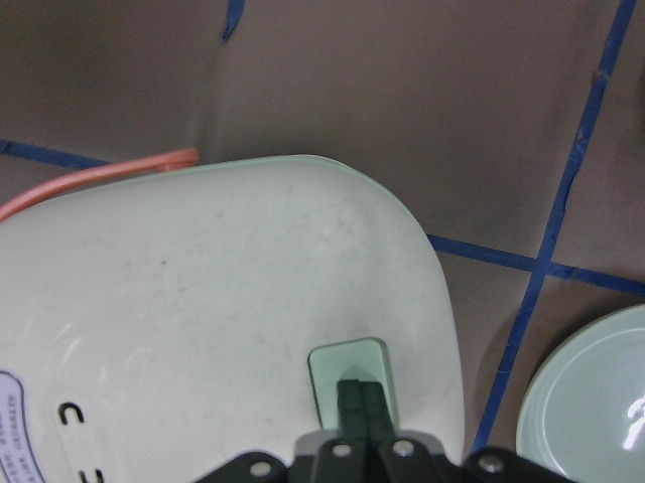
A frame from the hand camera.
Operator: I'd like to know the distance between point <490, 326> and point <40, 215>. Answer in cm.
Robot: 29.5 cm
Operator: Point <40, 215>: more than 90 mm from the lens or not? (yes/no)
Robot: yes
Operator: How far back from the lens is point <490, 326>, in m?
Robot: 0.343 m
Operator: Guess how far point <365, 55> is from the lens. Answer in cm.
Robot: 30.5 cm
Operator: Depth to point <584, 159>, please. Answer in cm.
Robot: 31.7 cm
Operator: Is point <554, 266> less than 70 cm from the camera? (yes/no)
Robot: yes
